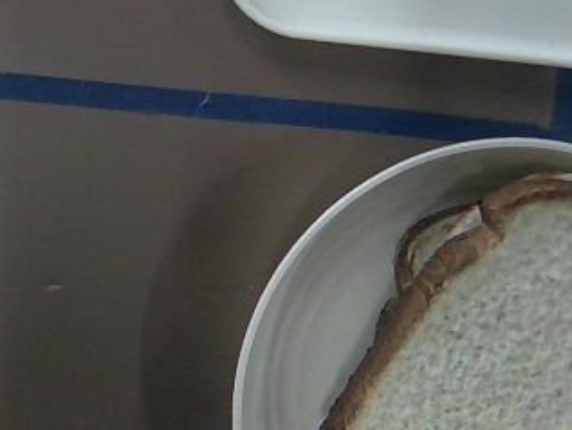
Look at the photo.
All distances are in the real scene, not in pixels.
Say how far point (334, 414) is from point (419, 338). Answer: Approximately 3.8cm.
Next, the distance between point (408, 239) and point (410, 143). Answer: Approximately 3.4cm.
Can you tell how far point (17, 270) is from the camera? Answer: Approximately 27.9cm.
Determine whether point (419, 338) is positioned at a distance of less than 19cm from the camera. Answer: No.
Need depth of point (408, 239) from the camera. Answer: Approximately 29.4cm.
How far does point (533, 192) lie from the point of view of this shot? Answer: Approximately 26.3cm.
